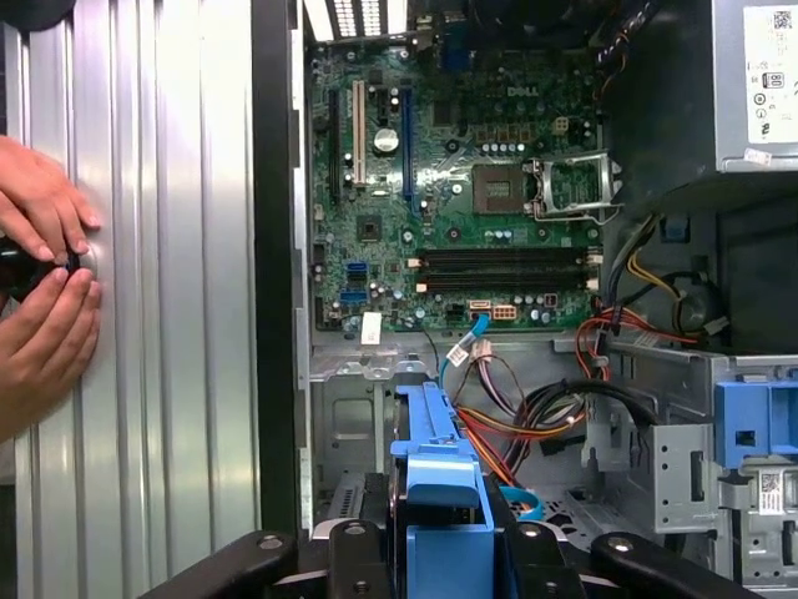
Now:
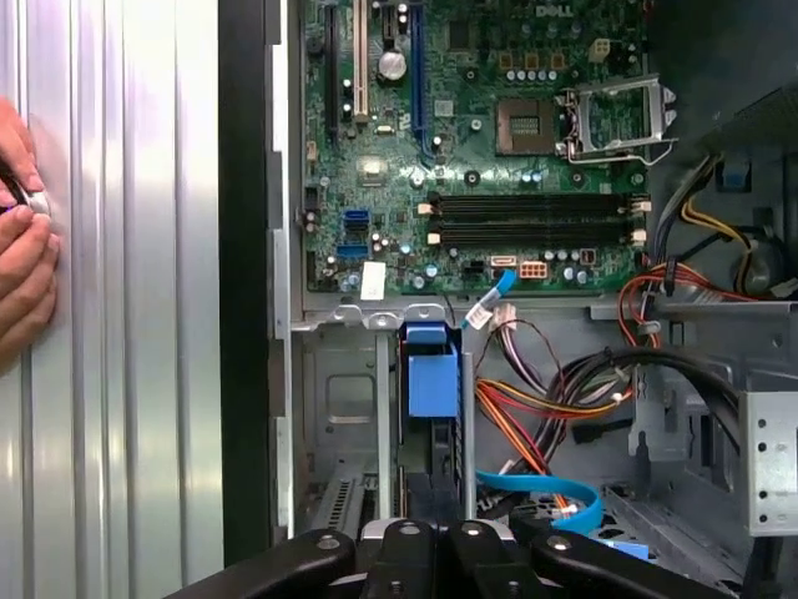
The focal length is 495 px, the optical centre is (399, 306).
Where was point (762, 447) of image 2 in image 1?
[664, 466]
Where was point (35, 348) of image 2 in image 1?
[84, 374]
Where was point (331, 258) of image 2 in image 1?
[335, 303]
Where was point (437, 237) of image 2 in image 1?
[424, 287]
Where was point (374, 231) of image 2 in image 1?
[372, 280]
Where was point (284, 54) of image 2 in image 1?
[303, 173]
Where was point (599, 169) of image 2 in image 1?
[560, 225]
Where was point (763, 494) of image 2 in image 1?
[665, 502]
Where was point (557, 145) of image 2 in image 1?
[525, 205]
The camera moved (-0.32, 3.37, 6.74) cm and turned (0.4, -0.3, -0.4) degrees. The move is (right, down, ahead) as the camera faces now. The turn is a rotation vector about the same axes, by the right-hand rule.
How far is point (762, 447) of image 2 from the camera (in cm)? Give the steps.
In image 1: (664, 466)
Lens distortion: small
With the camera's turn undone = (664, 466) rotated by (-0.4, 0.3, 0.4) degrees = (667, 472)
Disparity in x = 667 − 762 = -95 px
Pixels from centre = 667 − 399 = 268 px
Depth = (focal length × move right − pixels from centre × move ahead) / disparity = (495 × (-0.32) − 268 × 6.74) / (-95) = (-158.4 − 1806.32) / (-95) = -1964.72 / (-95) = 20.7 cm
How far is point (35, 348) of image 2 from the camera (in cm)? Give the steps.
In image 1: (84, 374)
Lens distortion: small
With the camera's turn undone = (84, 374) rotated by (-0.4, 0.3, 0.4) degrees = (87, 375)
Disparity in x = 87 − 35 = 52 px
Pixels from centre = 87 − 399 = -312 px
Depth = (focal length × move right − pixels from centre × move ahead) / disparity = (495 × (-0.32) − (-312) × 6.74) / 52 = (-158.4 − (-2102.88)) / 52 = 1944.48 / 52 = 37.4 cm
